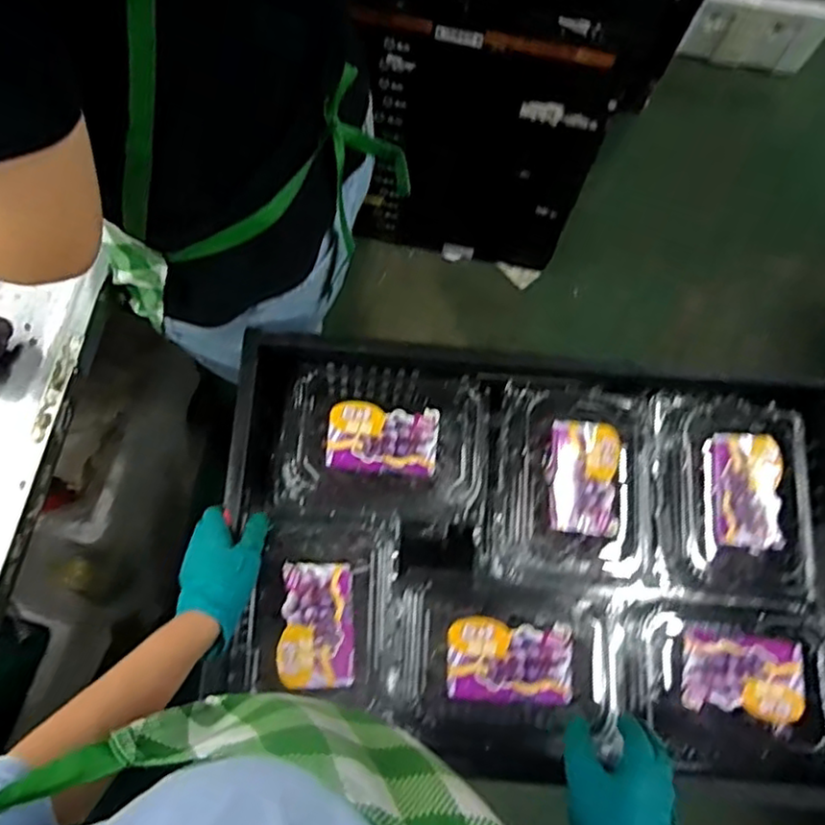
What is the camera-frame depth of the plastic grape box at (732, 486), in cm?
65.6
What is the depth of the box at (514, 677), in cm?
62.3
